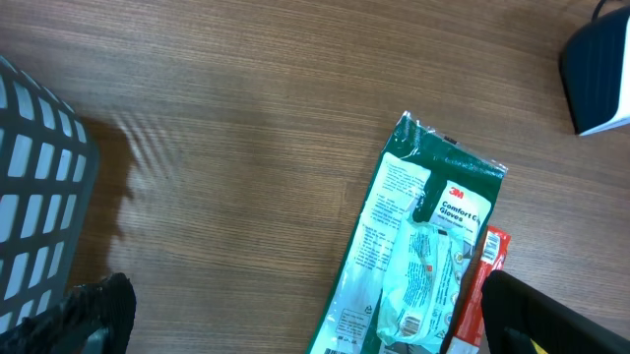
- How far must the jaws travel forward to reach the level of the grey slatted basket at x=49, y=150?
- approx. 0.120 metres
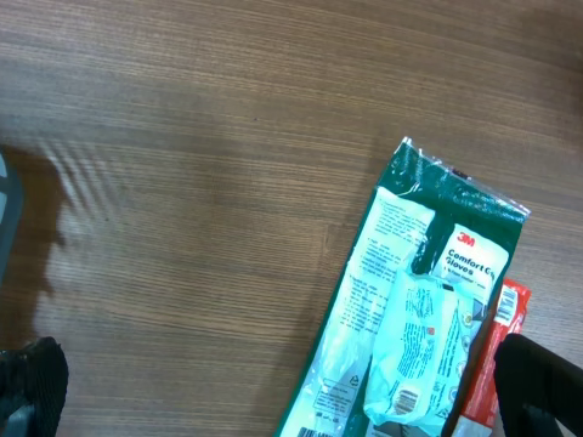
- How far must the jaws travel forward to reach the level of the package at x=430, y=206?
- approx. 0.227 metres
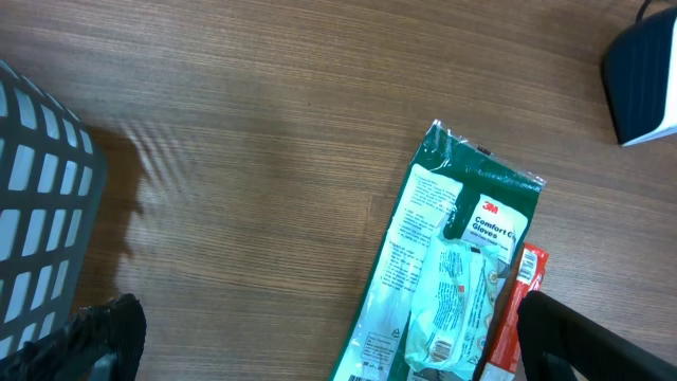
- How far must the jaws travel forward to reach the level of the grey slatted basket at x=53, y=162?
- approx. 0.120 metres
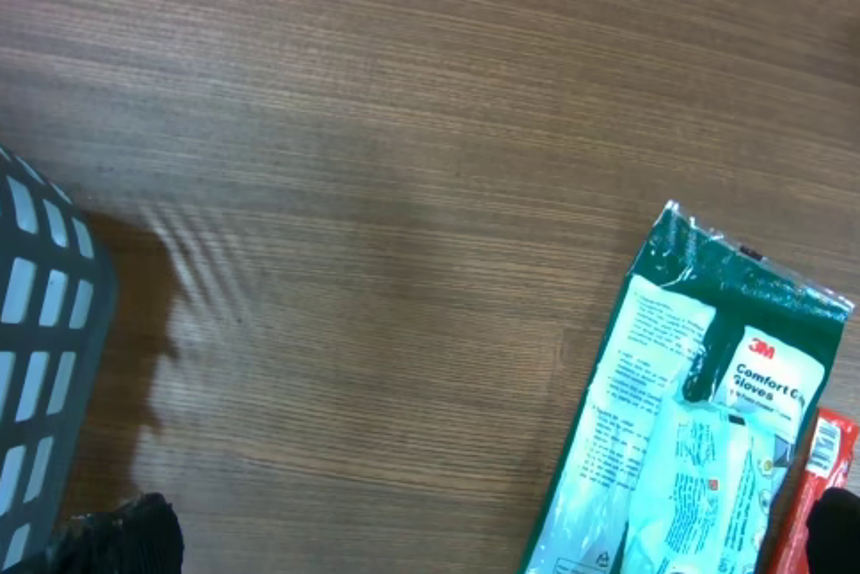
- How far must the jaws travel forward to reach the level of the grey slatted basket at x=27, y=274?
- approx. 0.119 metres
